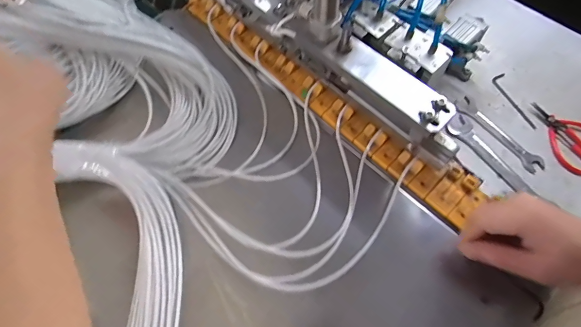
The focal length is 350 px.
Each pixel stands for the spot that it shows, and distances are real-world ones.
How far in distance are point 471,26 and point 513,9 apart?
0.271m

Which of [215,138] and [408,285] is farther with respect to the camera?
[408,285]

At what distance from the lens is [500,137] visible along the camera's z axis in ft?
1.870

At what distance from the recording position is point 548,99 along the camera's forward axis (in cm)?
62.2

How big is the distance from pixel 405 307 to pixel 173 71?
1.406 feet

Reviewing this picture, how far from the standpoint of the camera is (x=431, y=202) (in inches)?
15.22

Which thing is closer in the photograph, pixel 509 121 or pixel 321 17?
pixel 321 17

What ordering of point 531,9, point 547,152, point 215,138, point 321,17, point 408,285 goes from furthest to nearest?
point 531,9 > point 547,152 > point 408,285 > point 215,138 > point 321,17

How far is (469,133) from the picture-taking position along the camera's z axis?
1.851ft

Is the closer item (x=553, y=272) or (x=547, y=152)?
(x=553, y=272)

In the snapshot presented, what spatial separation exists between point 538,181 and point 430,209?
275mm

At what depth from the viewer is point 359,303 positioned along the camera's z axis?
19.32 inches

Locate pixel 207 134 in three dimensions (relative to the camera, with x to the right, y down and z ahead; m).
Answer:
(-0.099, -0.036, 0.419)

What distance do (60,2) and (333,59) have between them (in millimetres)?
358

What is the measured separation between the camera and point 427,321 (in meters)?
0.464

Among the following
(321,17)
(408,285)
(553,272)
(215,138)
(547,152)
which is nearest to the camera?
(553,272)

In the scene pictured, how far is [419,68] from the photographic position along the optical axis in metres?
0.395

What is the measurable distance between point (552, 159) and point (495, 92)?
0.144 metres

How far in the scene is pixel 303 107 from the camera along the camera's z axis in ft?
1.449

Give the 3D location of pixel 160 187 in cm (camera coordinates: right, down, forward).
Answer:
(-14.1, 2.5, 38.7)

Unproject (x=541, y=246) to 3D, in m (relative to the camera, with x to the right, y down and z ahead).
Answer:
(0.206, 0.068, 0.292)

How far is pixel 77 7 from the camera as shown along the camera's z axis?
455 mm

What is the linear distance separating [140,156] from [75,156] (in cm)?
6.9
